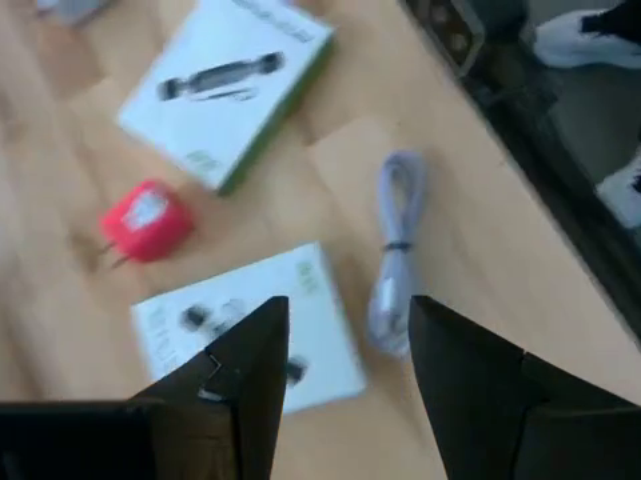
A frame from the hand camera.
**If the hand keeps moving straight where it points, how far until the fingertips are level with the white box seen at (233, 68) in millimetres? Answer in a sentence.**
That'd be 187 mm.

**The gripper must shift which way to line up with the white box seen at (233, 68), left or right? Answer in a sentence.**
The answer is left.

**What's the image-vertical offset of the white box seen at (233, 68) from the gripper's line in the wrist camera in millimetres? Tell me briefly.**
Approximately 66 mm up.

